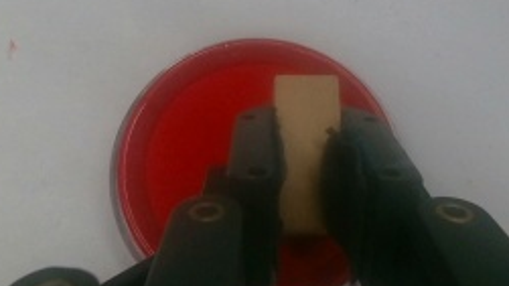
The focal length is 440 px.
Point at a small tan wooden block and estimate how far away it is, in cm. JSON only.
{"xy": [307, 94], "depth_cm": 9.6}
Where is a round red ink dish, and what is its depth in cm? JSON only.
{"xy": [217, 84], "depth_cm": 12.7}
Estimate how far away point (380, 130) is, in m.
0.09
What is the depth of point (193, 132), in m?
0.12
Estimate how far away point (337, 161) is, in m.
0.09
